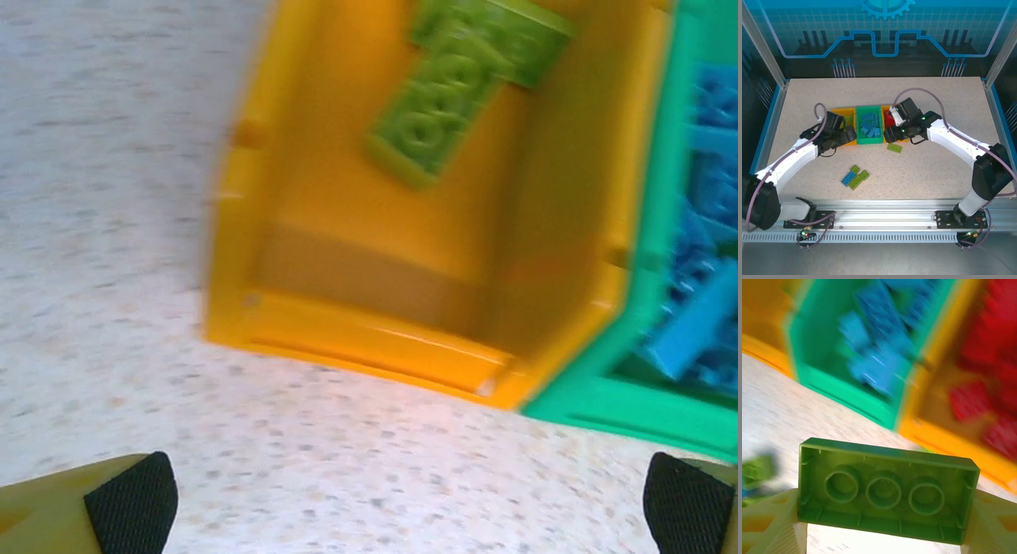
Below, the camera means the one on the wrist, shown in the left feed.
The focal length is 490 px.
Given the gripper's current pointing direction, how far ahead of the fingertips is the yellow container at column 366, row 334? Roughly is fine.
About 0.08 meters.
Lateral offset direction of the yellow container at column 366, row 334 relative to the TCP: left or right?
It's left for the yellow container at column 366, row 334.
